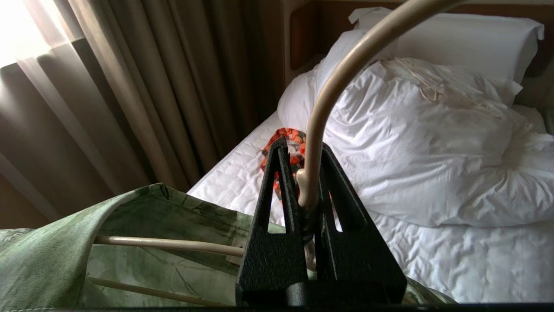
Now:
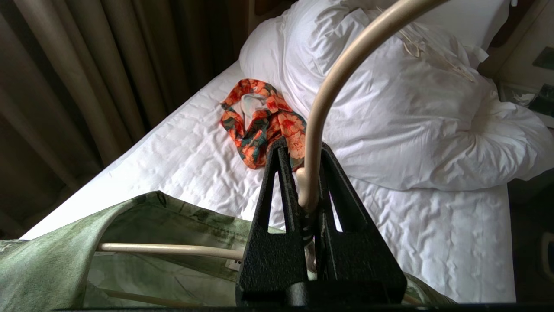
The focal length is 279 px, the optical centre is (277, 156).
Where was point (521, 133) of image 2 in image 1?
out of view
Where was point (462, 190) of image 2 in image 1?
[498, 226]
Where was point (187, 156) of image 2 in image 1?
[232, 198]
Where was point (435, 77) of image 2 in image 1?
[454, 117]
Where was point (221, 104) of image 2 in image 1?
[262, 151]
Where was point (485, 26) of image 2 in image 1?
[510, 62]
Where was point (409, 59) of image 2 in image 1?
[425, 103]
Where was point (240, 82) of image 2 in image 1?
[278, 131]
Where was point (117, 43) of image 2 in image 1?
[178, 103]
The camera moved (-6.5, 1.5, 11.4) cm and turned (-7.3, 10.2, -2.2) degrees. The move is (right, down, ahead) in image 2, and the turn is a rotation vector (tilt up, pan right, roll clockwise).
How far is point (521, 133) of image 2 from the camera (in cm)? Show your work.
In image 1: out of view, so can't triangulate
Estimated depth ≈ 88.6 cm
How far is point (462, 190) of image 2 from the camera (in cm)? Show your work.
In image 1: (498, 226)
Lens distortion: small
With the camera's turn undone = (498, 226) rotated by (7.3, -10.2, 2.2) degrees = (421, 190)
Shift in x = 421 - 462 = -41 px
Pixels from centre = 421 - 277 = 144 px
Depth = (focal length × move right - pixels from centre × move ahead) / shift = (279 × (-6.5) - 144 × 11.4) / (-41) = (-1813.5 - 1641.6) / (-41) = -3455.1 / (-41) = 84.3 cm
